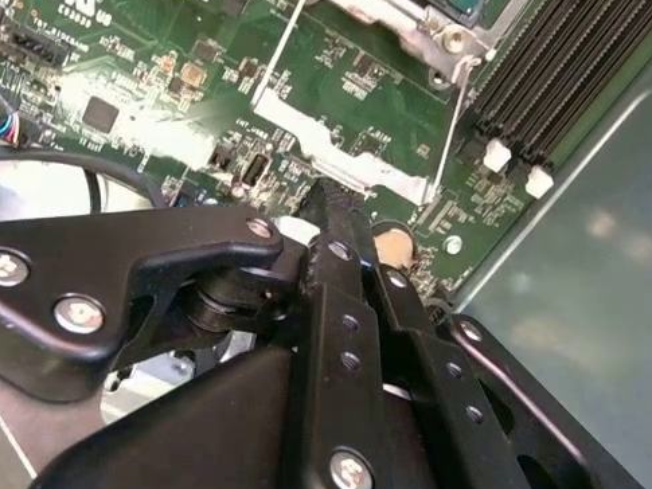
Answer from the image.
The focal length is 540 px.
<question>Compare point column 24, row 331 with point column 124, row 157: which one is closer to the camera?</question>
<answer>Point column 24, row 331</answer>
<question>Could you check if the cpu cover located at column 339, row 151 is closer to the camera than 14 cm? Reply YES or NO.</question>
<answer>NO</answer>
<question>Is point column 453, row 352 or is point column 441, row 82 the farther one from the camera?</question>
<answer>Point column 441, row 82</answer>
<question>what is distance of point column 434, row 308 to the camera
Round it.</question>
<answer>23 cm</answer>
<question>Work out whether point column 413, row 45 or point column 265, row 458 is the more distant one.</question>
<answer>Point column 413, row 45</answer>
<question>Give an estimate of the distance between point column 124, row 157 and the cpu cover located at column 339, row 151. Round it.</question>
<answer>8 cm</answer>
